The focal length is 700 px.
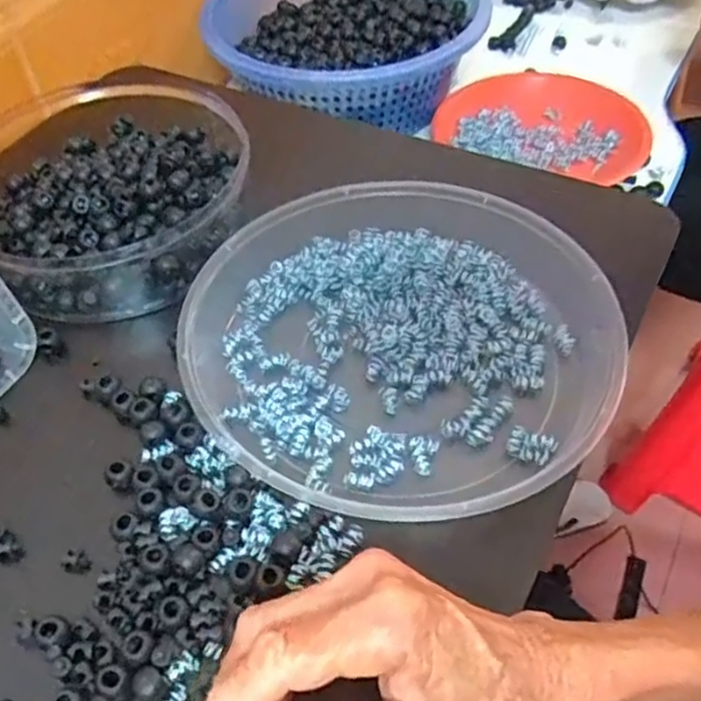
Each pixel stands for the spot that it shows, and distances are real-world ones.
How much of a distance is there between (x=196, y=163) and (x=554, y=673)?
0.392 metres

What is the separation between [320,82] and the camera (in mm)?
619

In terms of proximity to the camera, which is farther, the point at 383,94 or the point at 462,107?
the point at 462,107

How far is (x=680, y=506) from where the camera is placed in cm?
112.8

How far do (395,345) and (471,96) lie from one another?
41.7 centimetres

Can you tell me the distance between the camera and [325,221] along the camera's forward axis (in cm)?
46.3

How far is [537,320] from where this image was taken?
1.371 ft

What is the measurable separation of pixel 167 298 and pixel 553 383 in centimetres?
24.1

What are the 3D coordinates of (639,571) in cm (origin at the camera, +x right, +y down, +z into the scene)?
(43.7, 33.6, 109.9)

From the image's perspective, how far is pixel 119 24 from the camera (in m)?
0.645

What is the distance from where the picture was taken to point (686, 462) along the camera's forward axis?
105.9 cm

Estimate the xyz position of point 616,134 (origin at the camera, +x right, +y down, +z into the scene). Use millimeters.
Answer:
(252, -206, 697)

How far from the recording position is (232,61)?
649 millimetres

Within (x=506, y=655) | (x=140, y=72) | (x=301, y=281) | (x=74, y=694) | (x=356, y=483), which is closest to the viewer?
(x=506, y=655)

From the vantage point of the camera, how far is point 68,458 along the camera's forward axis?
1.356 feet

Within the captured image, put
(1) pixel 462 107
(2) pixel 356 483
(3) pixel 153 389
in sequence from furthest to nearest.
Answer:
(1) pixel 462 107 > (3) pixel 153 389 > (2) pixel 356 483

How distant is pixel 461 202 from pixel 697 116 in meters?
0.610

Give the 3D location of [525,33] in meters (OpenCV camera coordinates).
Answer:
(0.208, -0.380, 0.871)

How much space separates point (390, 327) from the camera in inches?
16.39

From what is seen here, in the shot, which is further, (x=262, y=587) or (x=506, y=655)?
(x=262, y=587)

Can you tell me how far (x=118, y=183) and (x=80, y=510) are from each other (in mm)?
210

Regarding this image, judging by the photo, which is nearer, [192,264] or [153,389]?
[153,389]

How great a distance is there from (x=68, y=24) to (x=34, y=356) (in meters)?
0.348
